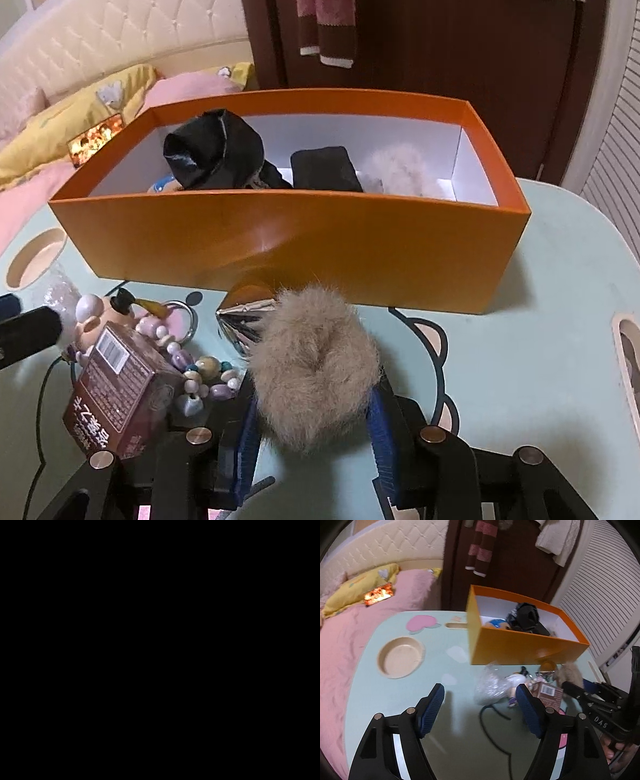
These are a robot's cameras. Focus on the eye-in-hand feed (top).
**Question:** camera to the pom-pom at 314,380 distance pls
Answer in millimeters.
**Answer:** About 99 mm.

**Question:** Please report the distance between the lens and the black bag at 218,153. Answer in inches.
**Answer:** Depth: 6 in.

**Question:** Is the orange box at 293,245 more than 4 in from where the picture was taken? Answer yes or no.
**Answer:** Yes

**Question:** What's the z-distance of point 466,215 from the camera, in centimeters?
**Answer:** About 11 cm.

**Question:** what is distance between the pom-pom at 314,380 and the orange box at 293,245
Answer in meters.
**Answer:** The distance is about 0.06 m.

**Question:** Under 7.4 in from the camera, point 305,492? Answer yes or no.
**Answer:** Yes

